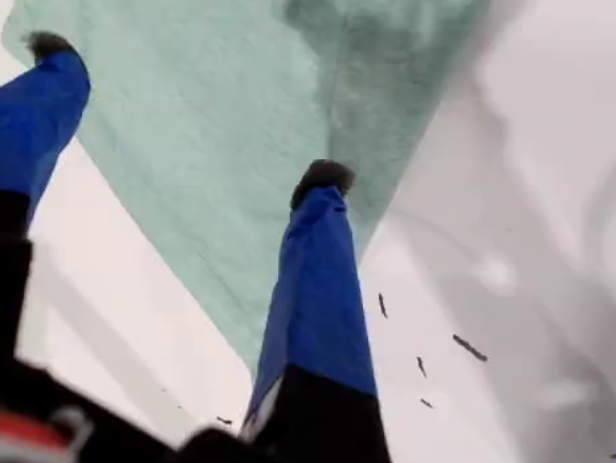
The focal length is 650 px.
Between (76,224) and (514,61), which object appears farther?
(76,224)

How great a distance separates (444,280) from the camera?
0.862 ft

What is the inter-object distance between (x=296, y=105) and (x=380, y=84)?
40mm

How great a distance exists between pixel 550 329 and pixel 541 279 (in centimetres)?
2.0

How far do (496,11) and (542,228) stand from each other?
0.079 meters

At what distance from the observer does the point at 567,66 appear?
0.221m

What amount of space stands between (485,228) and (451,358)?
58 millimetres

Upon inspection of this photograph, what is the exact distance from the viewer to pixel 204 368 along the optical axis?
1.168ft

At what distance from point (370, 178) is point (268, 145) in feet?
0.167

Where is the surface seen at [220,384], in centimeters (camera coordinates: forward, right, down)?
(35.3, -4.8, 8.3)

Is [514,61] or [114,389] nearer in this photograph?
[514,61]

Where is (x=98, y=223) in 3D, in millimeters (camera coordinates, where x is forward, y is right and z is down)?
(364, -118, -4)

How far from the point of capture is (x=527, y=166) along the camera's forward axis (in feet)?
0.774

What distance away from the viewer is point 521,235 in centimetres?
24.4

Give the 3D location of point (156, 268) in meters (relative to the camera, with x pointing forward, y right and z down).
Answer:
(0.352, -0.082, 0.020)

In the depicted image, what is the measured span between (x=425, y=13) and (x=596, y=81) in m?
0.063

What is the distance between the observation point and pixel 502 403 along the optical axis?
265 mm

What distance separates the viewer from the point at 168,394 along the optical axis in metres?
0.375

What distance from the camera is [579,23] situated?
0.215 metres

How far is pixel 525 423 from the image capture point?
0.864ft

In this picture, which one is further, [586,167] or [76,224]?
[76,224]
